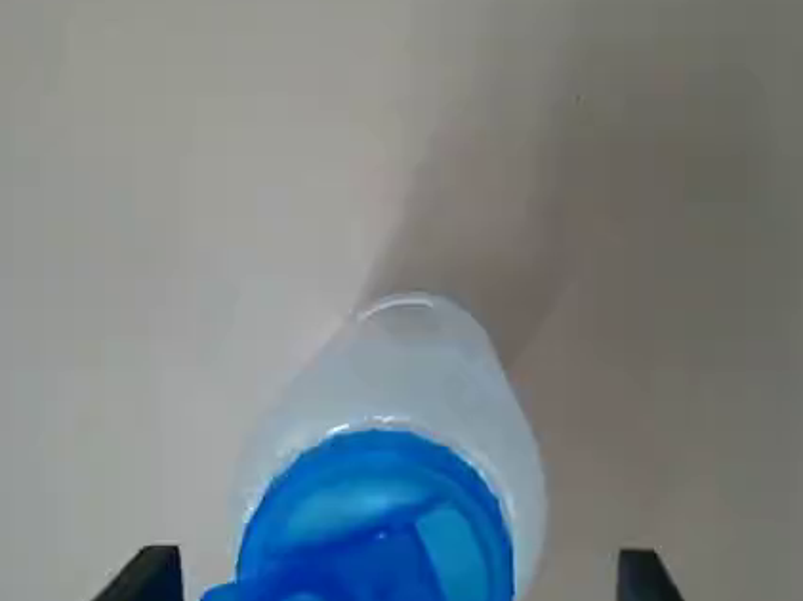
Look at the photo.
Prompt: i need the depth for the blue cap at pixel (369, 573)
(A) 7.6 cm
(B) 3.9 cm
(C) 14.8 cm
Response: (C)

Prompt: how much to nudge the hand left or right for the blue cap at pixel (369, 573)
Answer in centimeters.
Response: Left by 0.7 cm.

